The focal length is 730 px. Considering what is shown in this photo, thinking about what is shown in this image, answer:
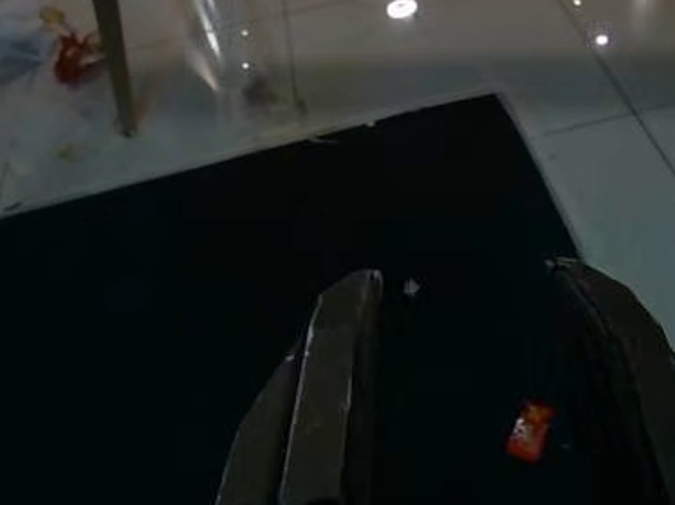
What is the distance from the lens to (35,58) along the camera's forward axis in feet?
5.13

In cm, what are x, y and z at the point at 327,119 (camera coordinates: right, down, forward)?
(-1.6, -23.0, 126.9)

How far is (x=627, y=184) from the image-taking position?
1.04 m

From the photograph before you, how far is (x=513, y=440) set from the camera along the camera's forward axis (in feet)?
2.73

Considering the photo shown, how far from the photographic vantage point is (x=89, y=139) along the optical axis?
137.1 centimetres

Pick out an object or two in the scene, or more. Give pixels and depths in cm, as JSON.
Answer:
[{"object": "red wrapper", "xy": [529, 431], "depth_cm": 83.5}]

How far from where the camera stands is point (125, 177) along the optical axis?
1279 mm

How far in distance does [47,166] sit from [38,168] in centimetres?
1.6

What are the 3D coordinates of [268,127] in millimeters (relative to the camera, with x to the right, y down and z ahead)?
(-120, -220, 1290)

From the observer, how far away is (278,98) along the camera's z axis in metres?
1.34

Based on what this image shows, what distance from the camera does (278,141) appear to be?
1.26m

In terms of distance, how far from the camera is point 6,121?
1.46 metres
